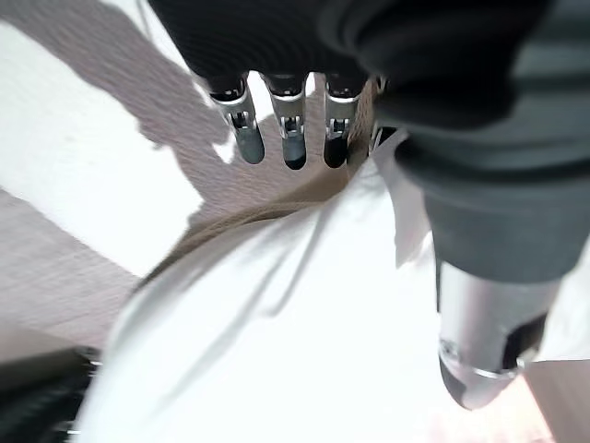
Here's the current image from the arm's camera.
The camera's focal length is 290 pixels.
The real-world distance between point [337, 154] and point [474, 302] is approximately 4.1 in.
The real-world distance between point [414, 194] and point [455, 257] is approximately 1.7 in.
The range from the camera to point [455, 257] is 2.8 in.
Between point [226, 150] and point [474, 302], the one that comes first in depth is point [474, 302].
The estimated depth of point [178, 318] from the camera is 4.6 in.
